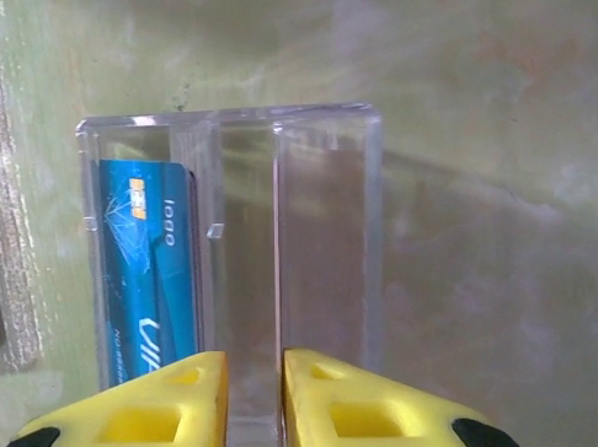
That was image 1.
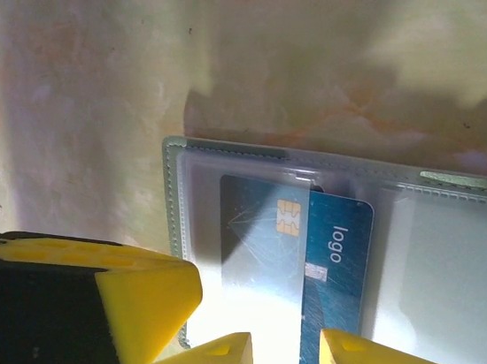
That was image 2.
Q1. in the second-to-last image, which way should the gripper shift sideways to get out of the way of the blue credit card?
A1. right

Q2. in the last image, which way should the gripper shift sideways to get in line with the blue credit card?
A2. right

